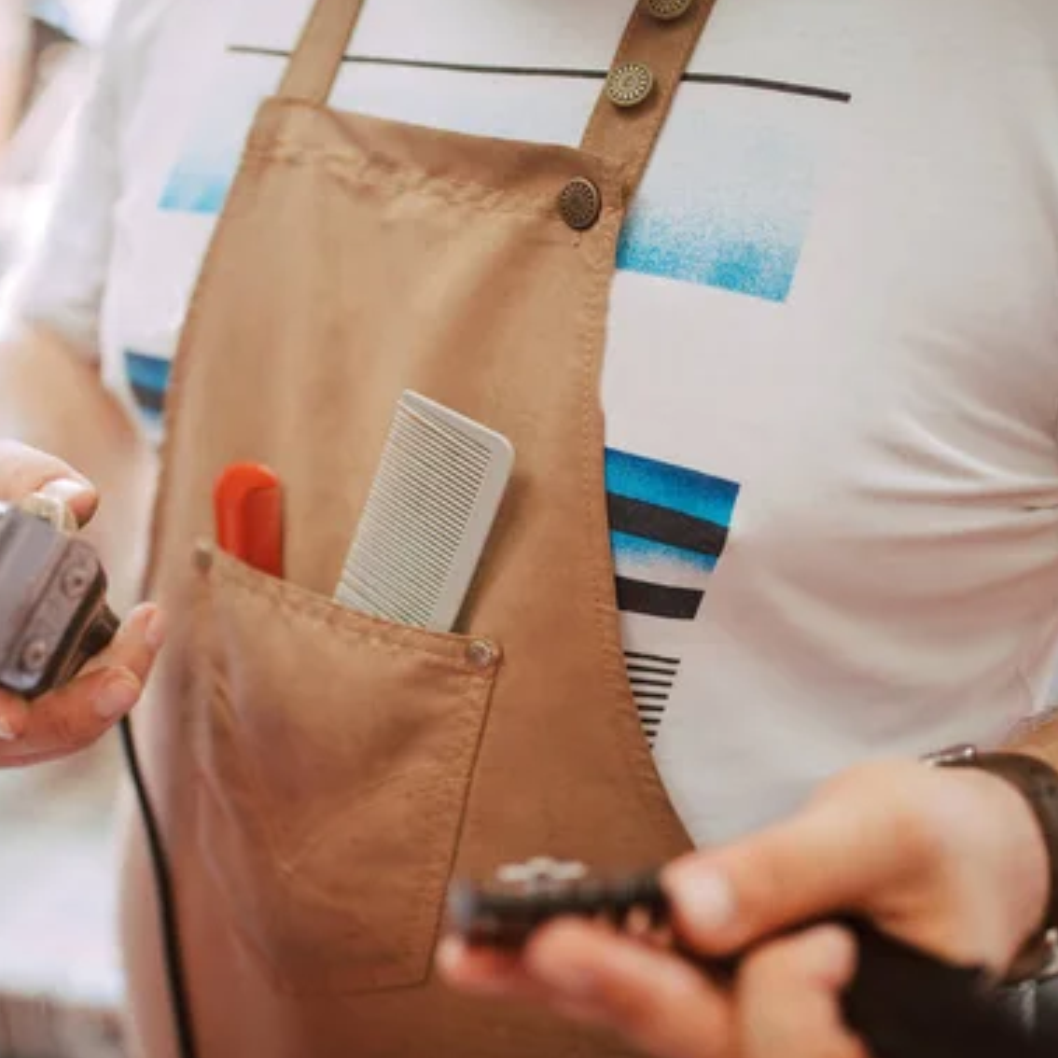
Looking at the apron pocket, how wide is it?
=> 4.0 inches
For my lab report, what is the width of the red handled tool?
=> 0.9 inches
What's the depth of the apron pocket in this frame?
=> 23.7 inches
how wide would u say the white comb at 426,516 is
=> 1.7 inches
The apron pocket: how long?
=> 5.8 inches
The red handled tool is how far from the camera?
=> 24.3 inches
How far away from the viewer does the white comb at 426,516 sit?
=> 22.5 inches
